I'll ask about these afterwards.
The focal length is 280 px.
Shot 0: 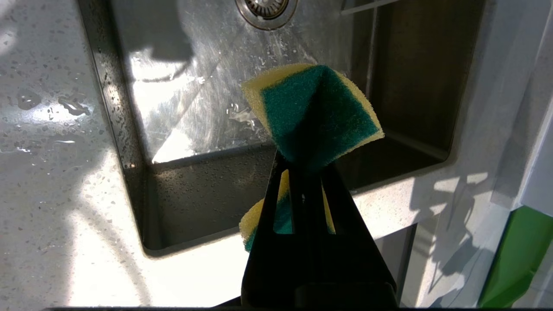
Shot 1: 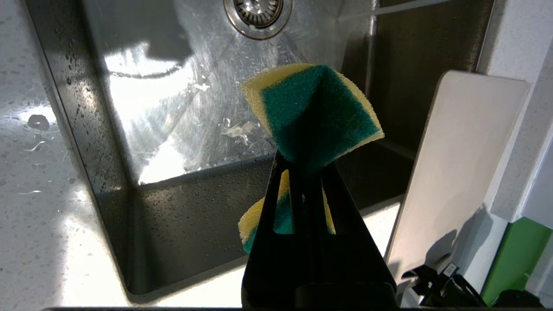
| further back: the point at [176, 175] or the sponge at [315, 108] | the point at [176, 175] |
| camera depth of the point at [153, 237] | 0.353 meters |
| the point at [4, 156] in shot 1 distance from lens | 0.181 meters |
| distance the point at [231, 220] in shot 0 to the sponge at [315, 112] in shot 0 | 0.285 meters |
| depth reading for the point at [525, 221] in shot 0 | 0.721 meters |
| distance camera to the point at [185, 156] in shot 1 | 0.458 meters |
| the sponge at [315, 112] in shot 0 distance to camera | 0.096 meters |
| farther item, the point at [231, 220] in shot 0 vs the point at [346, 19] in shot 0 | the point at [346, 19] in shot 0 |
